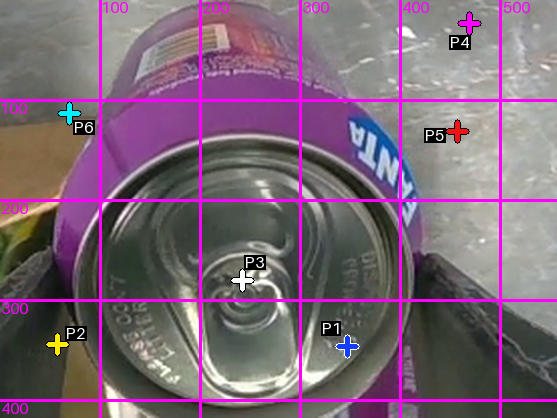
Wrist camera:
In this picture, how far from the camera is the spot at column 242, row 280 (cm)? Roughly 12.2 centimetres.
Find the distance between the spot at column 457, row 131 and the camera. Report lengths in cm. Roughly 43.3 centimetres.
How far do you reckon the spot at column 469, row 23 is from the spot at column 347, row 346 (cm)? Roughly 32.5 centimetres.
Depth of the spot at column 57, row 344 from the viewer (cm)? Roughly 13.0 centimetres.
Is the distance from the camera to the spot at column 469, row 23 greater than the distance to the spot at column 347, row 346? Yep.
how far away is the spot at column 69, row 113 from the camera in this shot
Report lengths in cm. Roughly 46.4 centimetres.
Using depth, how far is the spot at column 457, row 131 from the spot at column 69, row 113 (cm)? Roughly 22.6 centimetres.
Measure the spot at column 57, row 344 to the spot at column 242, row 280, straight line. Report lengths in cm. Roughly 3.4 centimetres.
